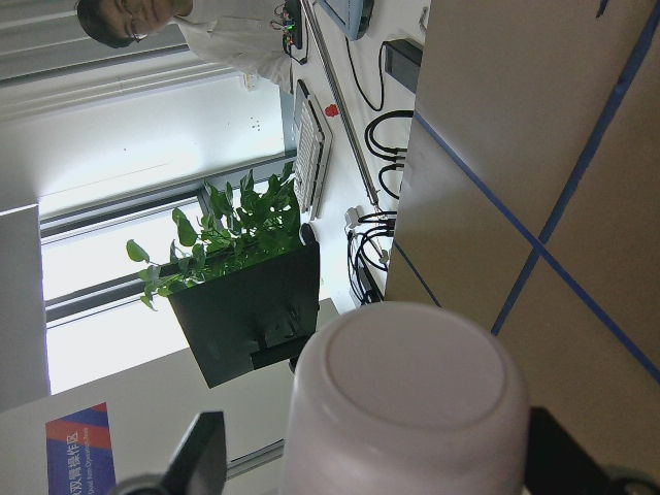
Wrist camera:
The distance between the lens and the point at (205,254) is 118 in.
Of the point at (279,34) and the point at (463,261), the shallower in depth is the point at (463,261).
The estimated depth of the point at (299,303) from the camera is 44 in.
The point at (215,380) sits 50 in from the camera.
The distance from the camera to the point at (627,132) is 13 in.
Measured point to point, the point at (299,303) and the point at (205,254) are 79 in apart.
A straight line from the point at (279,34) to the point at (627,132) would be 52 in long.
